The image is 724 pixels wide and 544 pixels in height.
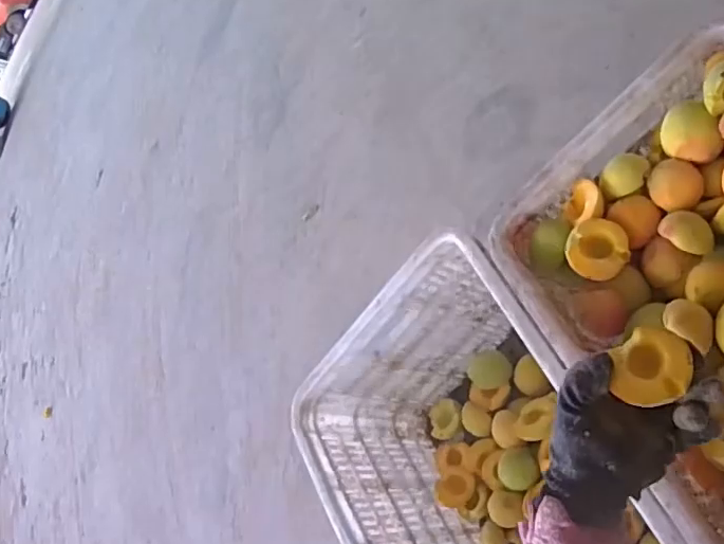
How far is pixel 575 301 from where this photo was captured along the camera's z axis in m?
0.651

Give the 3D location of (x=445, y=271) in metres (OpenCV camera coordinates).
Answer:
(0.102, -0.001, 0.793)

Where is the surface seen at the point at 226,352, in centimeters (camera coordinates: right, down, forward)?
(-34.5, 18.7, 160.0)

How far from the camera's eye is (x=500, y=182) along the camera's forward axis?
1113 millimetres

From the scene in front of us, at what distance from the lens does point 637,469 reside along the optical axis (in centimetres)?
41.8

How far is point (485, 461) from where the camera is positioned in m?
0.899

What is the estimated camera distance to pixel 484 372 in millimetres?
949

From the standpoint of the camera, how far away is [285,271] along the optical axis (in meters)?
1.488

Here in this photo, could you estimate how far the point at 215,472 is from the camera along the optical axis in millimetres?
1550

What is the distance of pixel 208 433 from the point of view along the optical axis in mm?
1584

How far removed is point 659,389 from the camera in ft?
1.269
